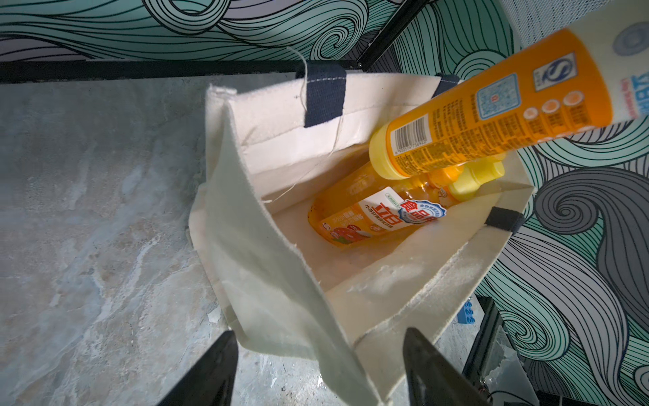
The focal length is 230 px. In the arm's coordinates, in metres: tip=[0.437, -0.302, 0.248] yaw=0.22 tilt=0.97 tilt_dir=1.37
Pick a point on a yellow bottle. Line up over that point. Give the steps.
Yellow bottle: pixel (409, 202)
Going straight down, the gripper lands at: (221, 316)
Error right in the picture ≈ 0.148 m
Error up in the picture ≈ 0.110 m
Picture right, in the arm's axes = (cos(yaw), sin(yaw)) = (cos(0.22), sin(0.22)) = (0.976, 0.218)
Picture up, in the arm's axes = (-sin(yaw), cos(yaw)) = (-0.218, 0.976)
Move = error right · picture right + error up · picture up = 0.148 · (0.976, 0.218) + 0.110 · (-0.218, 0.976) = (0.120, 0.140) m
Target = tip + move = (0.437, -0.302) + (0.120, 0.140) = (0.557, -0.162) m
Length of the move = √(0.120² + 0.140²) = 0.184 m
Lined up to begin with (within 0.02 m)? 0.184 ≥ 0.02, so no
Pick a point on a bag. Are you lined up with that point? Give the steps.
Bag: pixel (382, 295)
Going straight down, the gripper lands at: (221, 316)
Error right in the picture ≈ 0.084 m
Error up in the picture ≈ 0.019 m
Picture right, in the arm's axes = (cos(yaw), sin(yaw)) = (cos(0.22), sin(0.22)) = (0.976, 0.218)
Picture up, in the arm's axes = (-sin(yaw), cos(yaw)) = (-0.218, 0.976)
Move = error right · picture right + error up · picture up = 0.084 · (0.976, 0.218) + 0.019 · (-0.218, 0.976) = (0.078, 0.037) m
Target = tip + move = (0.437, -0.302) + (0.078, 0.037) = (0.515, -0.265) m
Length of the move = √(0.078² + 0.037²) = 0.086 m
Lined up (within 0.02 m)? 0.086 ≥ 0.02, so no
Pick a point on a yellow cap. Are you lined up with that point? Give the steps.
Yellow cap: pixel (483, 171)
Going straight down, the gripper lands at: (221, 316)
Error right in the picture ≈ 0.240 m
Error up in the picture ≈ 0.153 m
Picture right, in the arm's axes = (cos(yaw), sin(yaw)) = (cos(0.22), sin(0.22)) = (0.976, 0.218)
Picture up, in the arm's axes = (-sin(yaw), cos(yaw)) = (-0.218, 0.976)
Move = error right · picture right + error up · picture up = 0.240 · (0.976, 0.218) + 0.153 · (-0.218, 0.976) = (0.201, 0.202) m
Target = tip + move = (0.437, -0.302) + (0.201, 0.202) = (0.638, -0.100) m
Length of the move = √(0.201² + 0.202²) = 0.285 m
Lined up (within 0.02 m)? 0.285 ≥ 0.02, so no
